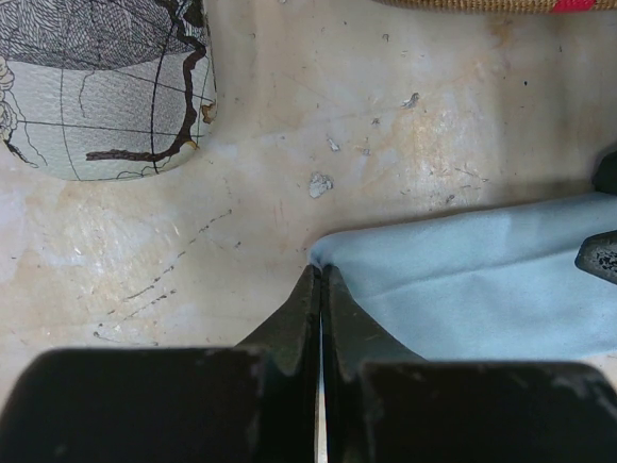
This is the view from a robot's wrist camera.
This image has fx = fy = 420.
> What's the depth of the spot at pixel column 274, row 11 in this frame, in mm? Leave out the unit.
134
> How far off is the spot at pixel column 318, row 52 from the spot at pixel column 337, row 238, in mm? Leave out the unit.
64
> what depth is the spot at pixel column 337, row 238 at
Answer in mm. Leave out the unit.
148
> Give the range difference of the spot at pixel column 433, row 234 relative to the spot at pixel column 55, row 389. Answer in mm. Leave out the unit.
116
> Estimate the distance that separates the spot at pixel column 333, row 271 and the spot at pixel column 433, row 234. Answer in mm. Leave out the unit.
40
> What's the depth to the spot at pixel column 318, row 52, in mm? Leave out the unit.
138
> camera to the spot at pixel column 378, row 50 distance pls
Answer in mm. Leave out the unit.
138
